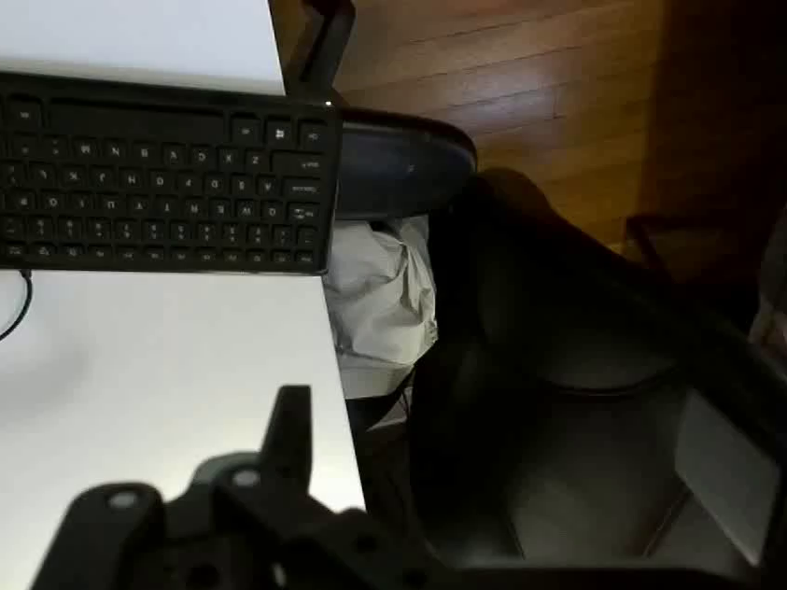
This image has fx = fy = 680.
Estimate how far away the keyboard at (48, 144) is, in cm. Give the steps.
Actual size ≈ 13.4 cm
Edges: (45, 268), (50, 76)
Size in pixels = √((50 − 45)² + (268 − 76)²) = 192 px
Depth = focal length × actual size ÷ size in pixels = 680 × 13.4 ÷ 192 = 47.5 cm
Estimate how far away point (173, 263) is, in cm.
52.0
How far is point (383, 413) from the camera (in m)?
1.03
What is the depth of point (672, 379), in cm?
59.8
